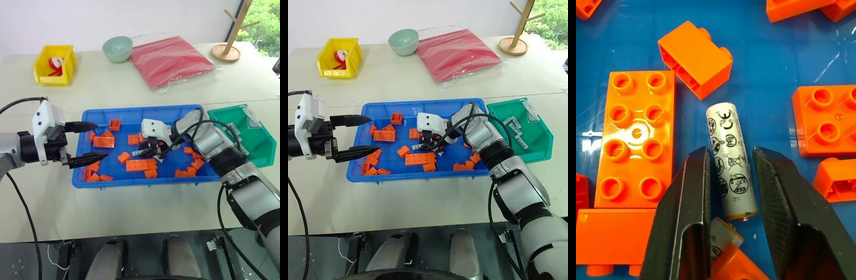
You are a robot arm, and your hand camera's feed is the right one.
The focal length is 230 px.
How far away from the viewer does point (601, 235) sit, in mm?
approx. 78 mm
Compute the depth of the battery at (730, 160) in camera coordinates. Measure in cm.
approx. 9.8 cm
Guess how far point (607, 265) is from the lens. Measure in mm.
approx. 78 mm
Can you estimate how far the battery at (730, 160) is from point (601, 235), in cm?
approx. 5.7 cm
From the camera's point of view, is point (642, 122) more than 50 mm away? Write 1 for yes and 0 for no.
1
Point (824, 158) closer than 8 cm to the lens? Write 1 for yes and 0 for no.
0
